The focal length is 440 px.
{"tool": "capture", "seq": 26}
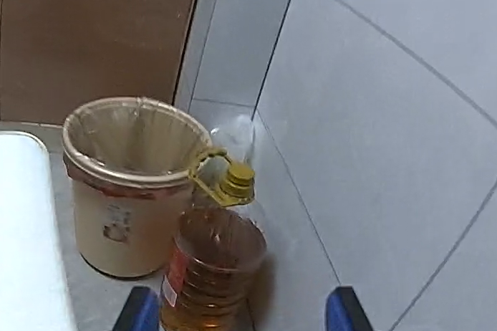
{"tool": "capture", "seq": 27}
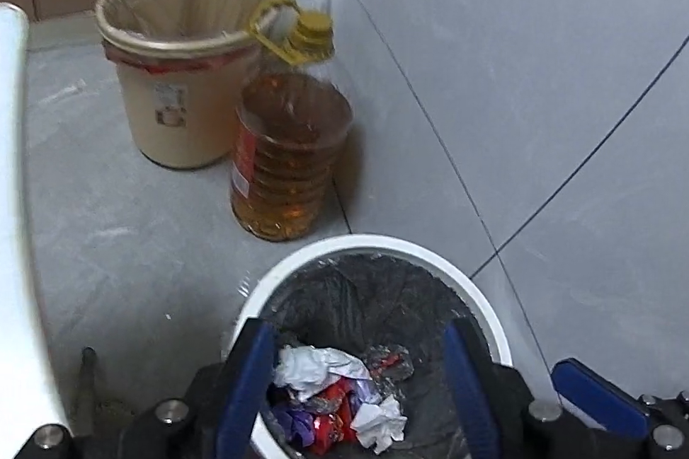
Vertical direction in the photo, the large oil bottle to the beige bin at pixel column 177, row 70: up.
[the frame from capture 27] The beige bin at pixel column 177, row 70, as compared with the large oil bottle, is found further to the left in the image.
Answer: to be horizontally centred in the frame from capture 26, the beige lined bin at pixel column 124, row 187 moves right.
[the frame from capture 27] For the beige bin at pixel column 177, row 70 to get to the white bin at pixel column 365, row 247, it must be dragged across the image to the right.
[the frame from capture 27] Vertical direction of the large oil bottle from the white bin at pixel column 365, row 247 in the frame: up
